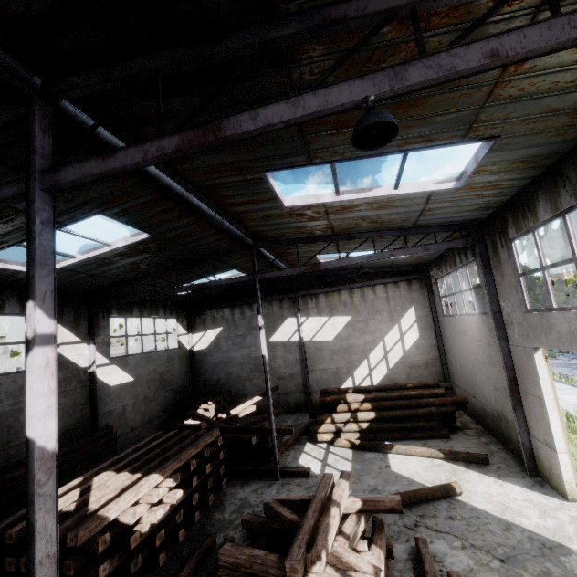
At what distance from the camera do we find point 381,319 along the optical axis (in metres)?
17.6

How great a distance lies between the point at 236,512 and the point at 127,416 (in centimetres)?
842

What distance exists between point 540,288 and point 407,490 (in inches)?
2042

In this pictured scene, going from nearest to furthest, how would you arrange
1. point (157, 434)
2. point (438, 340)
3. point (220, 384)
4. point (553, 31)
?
point (553, 31) < point (157, 434) < point (438, 340) < point (220, 384)

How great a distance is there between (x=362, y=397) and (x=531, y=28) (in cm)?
1307

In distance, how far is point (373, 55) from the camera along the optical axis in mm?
3539

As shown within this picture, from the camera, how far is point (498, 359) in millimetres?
10062

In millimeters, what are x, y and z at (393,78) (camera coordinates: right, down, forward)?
(983, -1955, 2718)

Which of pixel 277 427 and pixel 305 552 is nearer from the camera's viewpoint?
pixel 305 552

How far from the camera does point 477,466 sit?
9.57m

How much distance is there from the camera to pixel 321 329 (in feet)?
60.4

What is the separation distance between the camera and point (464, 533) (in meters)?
6.83

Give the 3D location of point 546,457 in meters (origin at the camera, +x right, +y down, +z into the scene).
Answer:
(7.10, 4.66, 8.09)

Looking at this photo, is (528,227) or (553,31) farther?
(528,227)

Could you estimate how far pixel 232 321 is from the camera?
19.8 m

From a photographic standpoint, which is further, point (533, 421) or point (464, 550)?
point (533, 421)

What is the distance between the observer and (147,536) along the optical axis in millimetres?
6724

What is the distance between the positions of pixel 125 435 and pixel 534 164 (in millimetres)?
18001

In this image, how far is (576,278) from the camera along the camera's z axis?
119 ft

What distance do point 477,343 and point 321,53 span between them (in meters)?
12.0

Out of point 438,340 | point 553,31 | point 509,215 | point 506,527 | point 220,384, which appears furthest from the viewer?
point 220,384

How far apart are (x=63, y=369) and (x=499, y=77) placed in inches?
602

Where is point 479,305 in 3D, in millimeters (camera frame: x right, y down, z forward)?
(36404, 3168, 55716)
